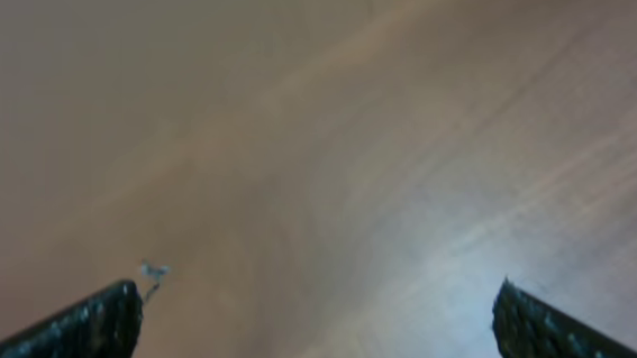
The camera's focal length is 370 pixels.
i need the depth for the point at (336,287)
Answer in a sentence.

The point at (336,287) lies at roughly 34.0 centimeters from the camera.

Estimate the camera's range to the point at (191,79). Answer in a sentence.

From the viewpoint of this photo, the point at (191,79) is 53.9 centimeters away.

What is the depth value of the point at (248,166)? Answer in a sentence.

The point at (248,166) sits 44.4 centimeters from the camera.

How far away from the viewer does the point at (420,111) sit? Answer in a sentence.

From the viewpoint of this photo, the point at (420,111) is 41.3 centimeters away.

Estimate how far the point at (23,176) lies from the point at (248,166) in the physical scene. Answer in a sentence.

As the crow flies, the point at (248,166) to the point at (23,176) is 35.9 centimeters.

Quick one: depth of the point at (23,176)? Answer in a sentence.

The camera sees the point at (23,176) at a depth of 53.3 centimeters.

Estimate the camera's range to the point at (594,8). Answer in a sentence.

The distance from the camera to the point at (594,8) comes out to 41.6 centimeters.

